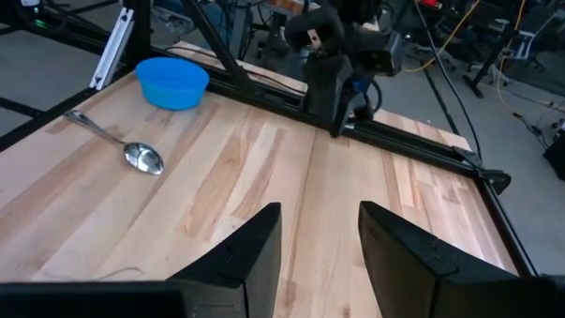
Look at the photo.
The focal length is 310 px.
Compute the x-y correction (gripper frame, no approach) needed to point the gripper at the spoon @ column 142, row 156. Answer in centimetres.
You'd move 22 cm to the left and 8 cm down.

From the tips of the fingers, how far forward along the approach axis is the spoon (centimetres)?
That'd be 30 cm.

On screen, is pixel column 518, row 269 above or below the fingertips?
Pixel column 518, row 269 appears below the fingertips in the picture.

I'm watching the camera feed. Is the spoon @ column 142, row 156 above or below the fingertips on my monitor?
The spoon @ column 142, row 156 appears above the fingertips in the image.

